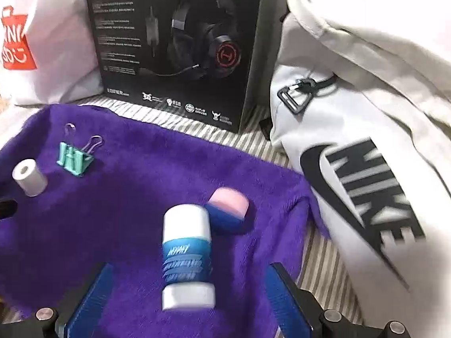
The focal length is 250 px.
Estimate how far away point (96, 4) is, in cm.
20.7
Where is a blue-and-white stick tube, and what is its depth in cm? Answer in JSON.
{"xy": [187, 259], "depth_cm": 16.2}
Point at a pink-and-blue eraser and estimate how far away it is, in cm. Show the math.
Location: (229, 211)
Opposite edges: (219, 229), (232, 188)
Apparent span = sqrt((232 - 219)**2 + (229 - 188)**2) = 43 px
Real span ~ 3.8 cm
Distance from the camera = focal length * real span / apparent span = 250 * 3.8 / 43 = 22.1 cm
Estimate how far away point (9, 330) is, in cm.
5.8
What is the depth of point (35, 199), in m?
0.230
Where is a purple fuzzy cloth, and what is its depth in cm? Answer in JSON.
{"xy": [124, 189], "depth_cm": 23.6}
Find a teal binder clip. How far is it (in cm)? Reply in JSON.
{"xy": [75, 159], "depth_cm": 24.0}
